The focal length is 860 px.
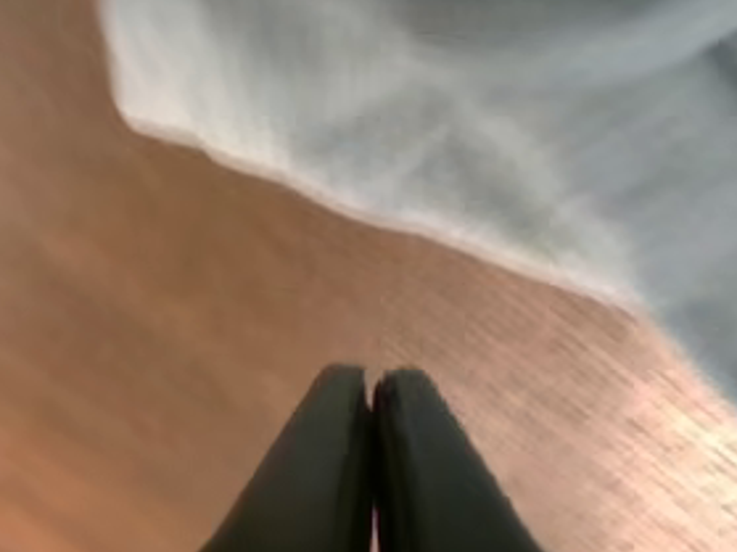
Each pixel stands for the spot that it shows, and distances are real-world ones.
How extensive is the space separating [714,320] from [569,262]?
3.0cm

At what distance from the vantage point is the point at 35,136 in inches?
7.09

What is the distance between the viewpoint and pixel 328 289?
0.18 m

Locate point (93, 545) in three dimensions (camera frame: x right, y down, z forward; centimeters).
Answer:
(-7.7, 7.5, 24.2)

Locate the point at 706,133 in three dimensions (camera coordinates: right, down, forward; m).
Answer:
(0.057, -0.024, 0.142)

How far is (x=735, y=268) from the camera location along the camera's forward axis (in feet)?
0.51

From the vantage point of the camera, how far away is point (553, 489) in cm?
19.3

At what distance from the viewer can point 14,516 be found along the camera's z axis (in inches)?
9.62

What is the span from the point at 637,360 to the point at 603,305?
1.5 centimetres

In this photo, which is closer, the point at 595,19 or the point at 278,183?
the point at 595,19

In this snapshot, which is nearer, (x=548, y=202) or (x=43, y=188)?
(x=548, y=202)

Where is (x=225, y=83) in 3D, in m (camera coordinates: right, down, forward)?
(-0.026, -0.036, 0.158)

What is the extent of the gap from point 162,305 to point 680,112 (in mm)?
116

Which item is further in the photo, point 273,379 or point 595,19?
point 273,379

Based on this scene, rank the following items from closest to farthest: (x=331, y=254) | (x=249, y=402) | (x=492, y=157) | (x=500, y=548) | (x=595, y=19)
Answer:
1. (x=500, y=548)
2. (x=595, y=19)
3. (x=492, y=157)
4. (x=331, y=254)
5. (x=249, y=402)

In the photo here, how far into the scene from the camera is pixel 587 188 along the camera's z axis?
151mm

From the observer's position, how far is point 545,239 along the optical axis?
160 mm

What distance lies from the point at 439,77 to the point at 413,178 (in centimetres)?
2.2

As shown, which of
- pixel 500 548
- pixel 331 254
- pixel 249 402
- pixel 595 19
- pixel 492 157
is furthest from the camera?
pixel 249 402

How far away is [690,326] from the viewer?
0.16 metres

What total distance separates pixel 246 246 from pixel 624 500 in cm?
9.9

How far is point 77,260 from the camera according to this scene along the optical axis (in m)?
0.19

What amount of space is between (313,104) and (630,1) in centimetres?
5.7
